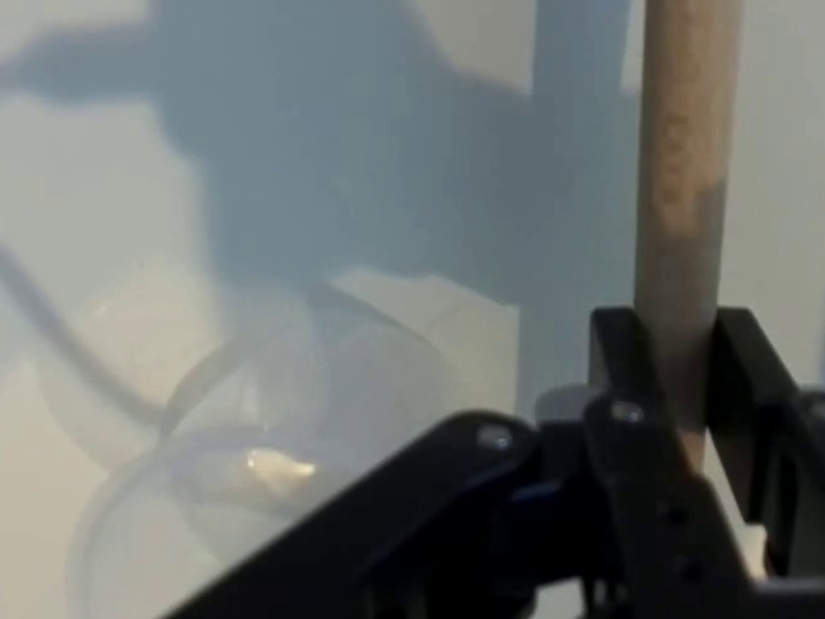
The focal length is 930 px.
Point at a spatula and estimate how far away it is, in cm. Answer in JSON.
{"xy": [689, 40], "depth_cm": 14.2}
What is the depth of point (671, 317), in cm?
15.7
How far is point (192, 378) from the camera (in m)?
0.217
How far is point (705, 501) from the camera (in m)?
0.100
